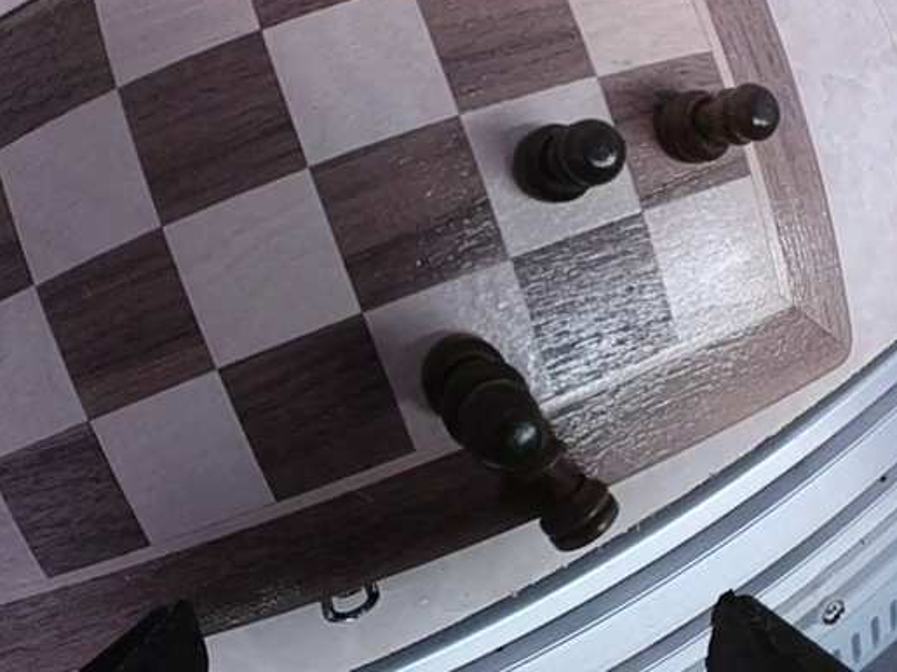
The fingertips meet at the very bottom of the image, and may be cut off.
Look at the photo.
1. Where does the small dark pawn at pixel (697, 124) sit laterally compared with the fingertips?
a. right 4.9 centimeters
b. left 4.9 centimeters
a
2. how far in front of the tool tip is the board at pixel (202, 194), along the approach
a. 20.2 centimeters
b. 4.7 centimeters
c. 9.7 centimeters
b
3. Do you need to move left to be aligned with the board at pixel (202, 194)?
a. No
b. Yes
b
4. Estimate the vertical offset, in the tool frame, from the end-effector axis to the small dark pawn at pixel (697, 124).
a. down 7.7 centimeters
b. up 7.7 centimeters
b
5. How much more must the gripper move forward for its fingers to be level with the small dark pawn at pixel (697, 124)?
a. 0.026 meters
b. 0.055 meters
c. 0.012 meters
b
